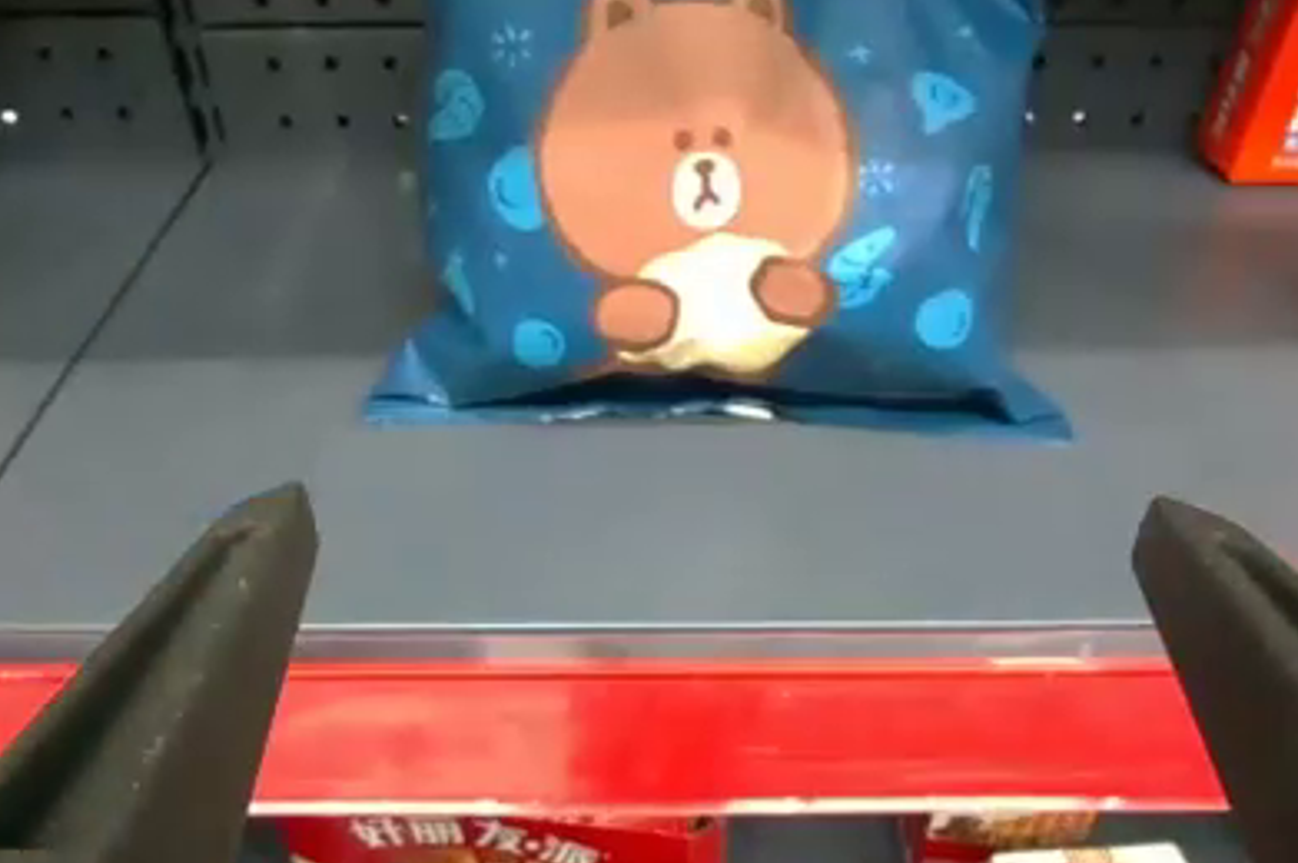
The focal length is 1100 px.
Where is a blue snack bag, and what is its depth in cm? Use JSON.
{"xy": [722, 127], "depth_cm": 28.1}
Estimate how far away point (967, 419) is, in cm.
34.0
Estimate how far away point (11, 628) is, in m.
0.272
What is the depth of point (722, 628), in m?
0.275
